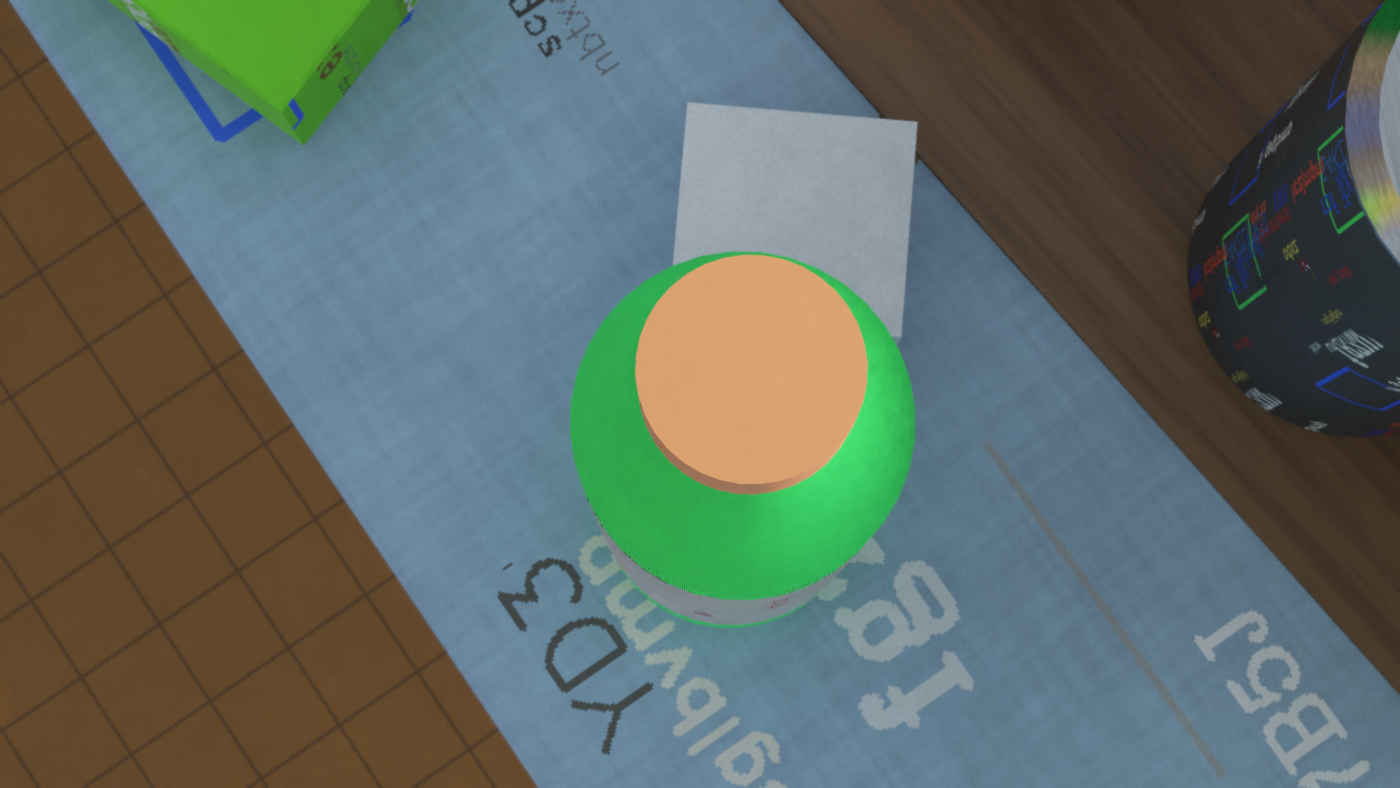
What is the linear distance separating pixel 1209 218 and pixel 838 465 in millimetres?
155

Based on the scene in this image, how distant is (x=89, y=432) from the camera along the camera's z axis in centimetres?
127.3

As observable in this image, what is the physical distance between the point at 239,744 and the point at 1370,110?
0.991m

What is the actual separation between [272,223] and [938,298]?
5.37 inches

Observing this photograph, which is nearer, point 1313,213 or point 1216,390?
point 1313,213

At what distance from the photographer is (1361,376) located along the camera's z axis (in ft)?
1.334

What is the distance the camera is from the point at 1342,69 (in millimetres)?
362

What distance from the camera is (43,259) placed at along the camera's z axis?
128.7 cm

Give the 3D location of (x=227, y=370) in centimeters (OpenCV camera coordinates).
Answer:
(-26.0, -1.3, 127.8)

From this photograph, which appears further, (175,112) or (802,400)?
(175,112)

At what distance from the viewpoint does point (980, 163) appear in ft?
1.554

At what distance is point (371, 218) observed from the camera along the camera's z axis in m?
0.474

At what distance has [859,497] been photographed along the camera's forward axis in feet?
1.103

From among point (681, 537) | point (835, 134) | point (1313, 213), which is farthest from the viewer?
point (835, 134)

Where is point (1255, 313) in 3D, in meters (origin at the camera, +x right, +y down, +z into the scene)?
(0.101, -0.015, 0.425)

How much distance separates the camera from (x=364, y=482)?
466mm

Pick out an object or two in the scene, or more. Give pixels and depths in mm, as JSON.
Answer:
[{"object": "block", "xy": [802, 195], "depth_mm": 450}]

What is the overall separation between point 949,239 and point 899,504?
0.055m
